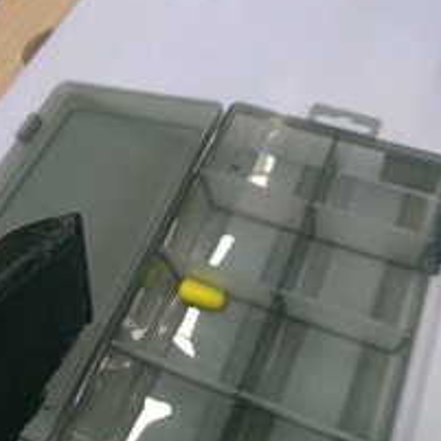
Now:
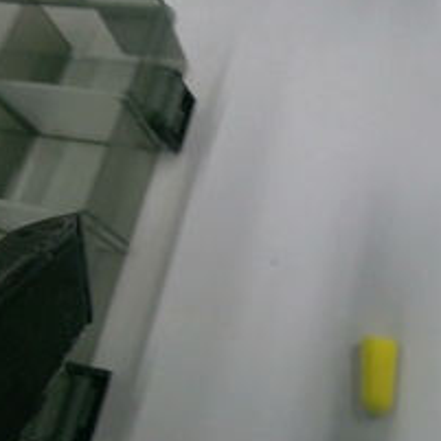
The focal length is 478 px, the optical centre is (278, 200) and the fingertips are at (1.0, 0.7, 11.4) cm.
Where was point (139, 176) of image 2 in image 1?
[413, 293]
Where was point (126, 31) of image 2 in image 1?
[398, 169]
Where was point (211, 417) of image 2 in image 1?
out of view
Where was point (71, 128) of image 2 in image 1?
[361, 245]
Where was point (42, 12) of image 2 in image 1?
[335, 144]
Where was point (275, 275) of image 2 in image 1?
out of view
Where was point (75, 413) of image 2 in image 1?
out of view
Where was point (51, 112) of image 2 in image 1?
[347, 232]
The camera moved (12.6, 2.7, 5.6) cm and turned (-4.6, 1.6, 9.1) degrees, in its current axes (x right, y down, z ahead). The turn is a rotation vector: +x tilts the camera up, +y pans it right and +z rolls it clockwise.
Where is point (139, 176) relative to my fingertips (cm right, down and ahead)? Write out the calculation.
Same point in image 1: (413, 293)
Lens distortion: small
Corrected for the turn = (413, 293) rotated by (4.6, -1.6, -9.1) degrees = (407, 232)
Shift in x = 407 - 139 = 268 px
Pixels from centre = 407 - 278 = 129 px
Depth = (focal length * move right - pixels from centre * move ahead) / shift = (478 * 12.6 - 129 * 5.6) / 268 = (6022.8 - 722.4) / 268 = 5300.4 / 268 = 19.8 cm
Right of the camera = (x - centre x) * depth / focal length = (139 - 278) * 19.8 / 478 = -5.8 cm
Down from the camera = (y - centre y) * depth / focal length = (176 - 200) * 19.8 / 478 = -1.0 cm
From the fingertips = (right, down, depth) - fingertips = (-5.8, -1.0, 19.8) - (1.0, 0.7, 11.4) = (-6.8, -1.7, 8.4) cm
Is that point where the fingertips would close? no
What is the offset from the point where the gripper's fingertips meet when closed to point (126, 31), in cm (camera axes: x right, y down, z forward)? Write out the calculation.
Same point in image 1: (398, 169)
Lens distortion: small
Corrected for the turn = (398, 169) rotated by (4.6, -1.6, -9.1) degrees = (376, 113)
Shift in x = 376 - 126 = 250 px
Pixels from centre = 376 - 278 = 98 px
Depth = (focal length * move right - pixels from centre * move ahead) / shift = (478 * 12.6 - 98 * 5.6) / 250 = (6022.8 - 548.8) / 250 = 5474 / 250 = 21.9 cm
Right of the camera = (x - centre x) * depth / focal length = (126 - 278) * 21.9 / 478 = -7.0 cm
Down from the camera = (y - centre y) * depth / focal length = (31 - 200) * 21.9 / 478 = -7.7 cm
From the fingertips = (right, down, depth) - fingertips = (-7.0, -7.7, 21.9) - (1.0, 0.7, 11.4) = (-8.0, -8.4, 10.5) cm
Is that point where the fingertips would close? no
